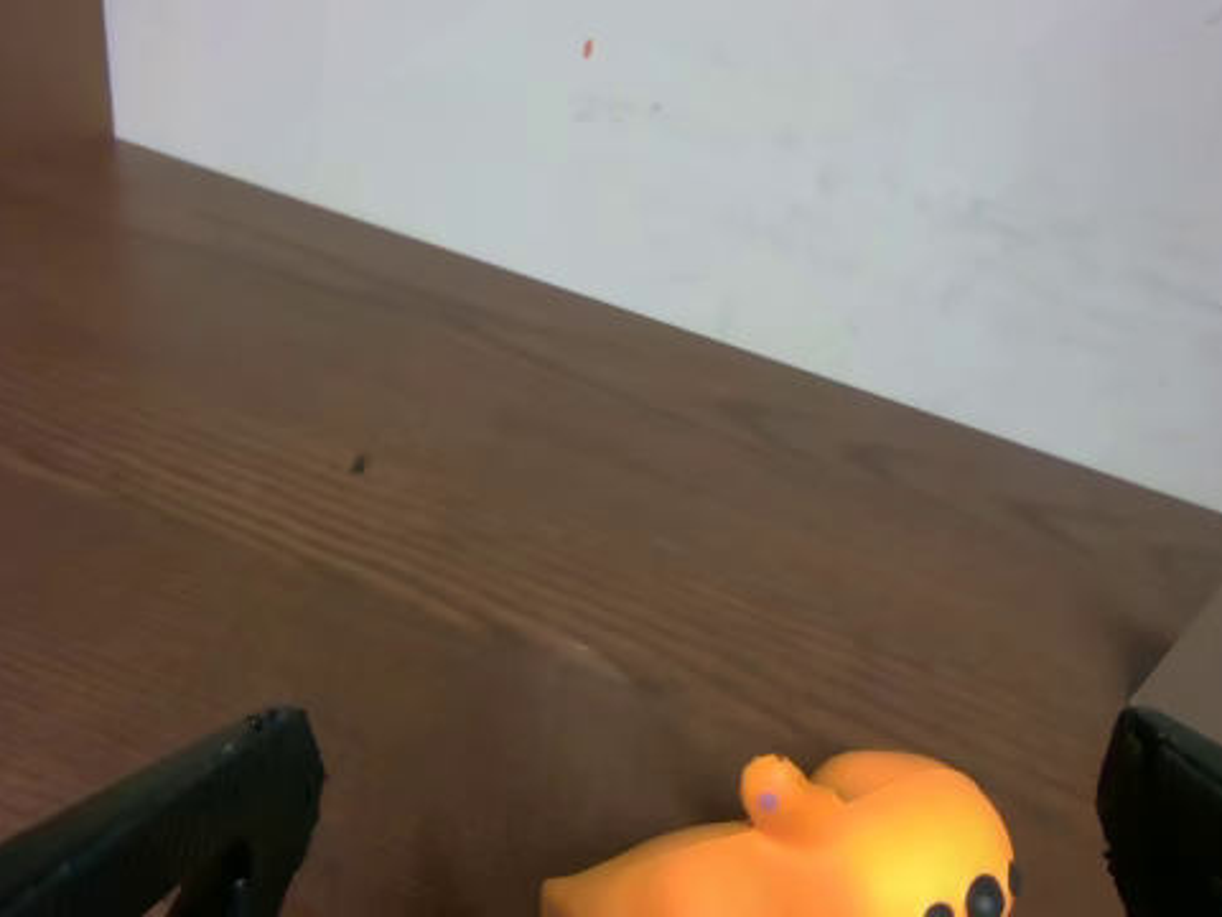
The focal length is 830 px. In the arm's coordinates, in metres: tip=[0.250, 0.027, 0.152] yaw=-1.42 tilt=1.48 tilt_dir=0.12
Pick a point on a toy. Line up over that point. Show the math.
Toy: at (856, 841)
Spot straight below the gripper: below the picture
Error right in the picture ≈ 0.071 m
Error up in the picture ≈ 0.064 m
Picture right, in the arm's axes = (cos(yaw), sin(yaw)) = (cos(-1.42), sin(-1.42)) = (0.150, -0.989)
Picture up, in the arm's axes = (-sin(yaw), cos(yaw)) = (0.989, 0.150)
Move = error right · picture right + error up · picture up = 0.071 · (0.150, -0.989) + 0.064 · (0.989, 0.150) = (0.074, -0.061) m
New position = tip + move = (0.250, 0.027) + (0.074, -0.061) = (0.324, -0.034) m
Distance to move = √(0.074² + (-0.061)²) = 0.096 m
Lined up already (within 0.02 m)? 0.096 ≥ 0.02, so no
